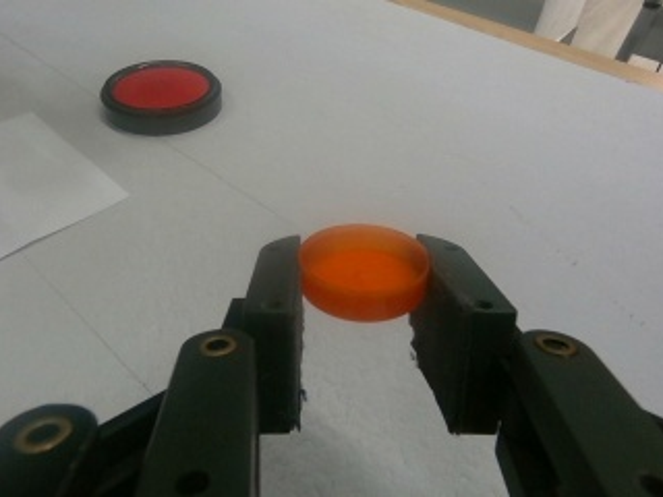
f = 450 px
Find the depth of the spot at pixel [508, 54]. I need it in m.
0.362 metres.
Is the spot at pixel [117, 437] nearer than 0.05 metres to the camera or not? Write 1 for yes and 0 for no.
0
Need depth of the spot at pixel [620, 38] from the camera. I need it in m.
1.822 metres.
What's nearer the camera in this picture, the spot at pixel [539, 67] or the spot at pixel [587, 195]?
The spot at pixel [587, 195].
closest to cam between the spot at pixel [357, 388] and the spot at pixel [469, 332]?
The spot at pixel [469, 332].
